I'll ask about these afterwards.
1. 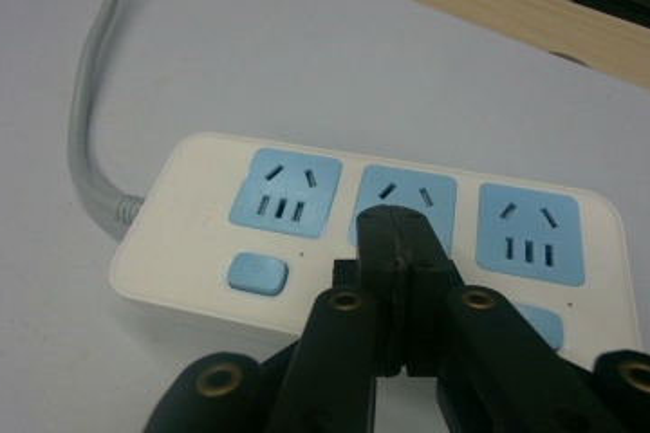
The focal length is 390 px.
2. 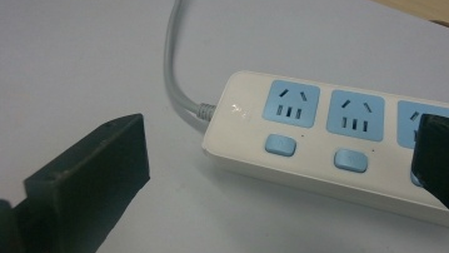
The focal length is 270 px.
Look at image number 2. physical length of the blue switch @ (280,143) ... 2 cm.
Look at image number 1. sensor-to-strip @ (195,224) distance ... 13 cm.
